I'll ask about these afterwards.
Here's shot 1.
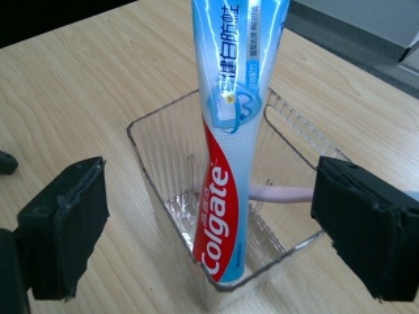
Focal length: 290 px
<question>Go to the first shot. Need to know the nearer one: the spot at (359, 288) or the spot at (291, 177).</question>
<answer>It looks like the spot at (291, 177) is nearer.</answer>
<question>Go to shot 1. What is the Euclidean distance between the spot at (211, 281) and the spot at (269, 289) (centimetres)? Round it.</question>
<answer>Close to 12 cm.</answer>
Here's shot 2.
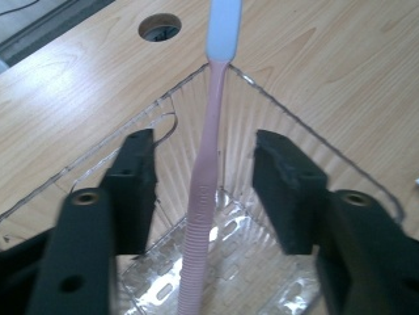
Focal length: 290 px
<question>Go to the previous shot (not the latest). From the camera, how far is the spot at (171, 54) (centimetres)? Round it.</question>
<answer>I'd say 39 cm.</answer>
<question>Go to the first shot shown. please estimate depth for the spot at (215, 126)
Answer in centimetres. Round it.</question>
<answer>Approximately 16 cm.</answer>
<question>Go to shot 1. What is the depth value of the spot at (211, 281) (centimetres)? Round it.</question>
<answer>I'd say 12 cm.</answer>
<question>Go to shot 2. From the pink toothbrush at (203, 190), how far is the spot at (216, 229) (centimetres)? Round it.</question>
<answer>Around 8 cm.</answer>
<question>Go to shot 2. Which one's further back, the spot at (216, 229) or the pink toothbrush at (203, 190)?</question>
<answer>The spot at (216, 229).</answer>
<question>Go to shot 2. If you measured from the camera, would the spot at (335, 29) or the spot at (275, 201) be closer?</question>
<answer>The spot at (275, 201), it seems.</answer>
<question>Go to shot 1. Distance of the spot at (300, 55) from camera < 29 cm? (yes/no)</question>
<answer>No</answer>
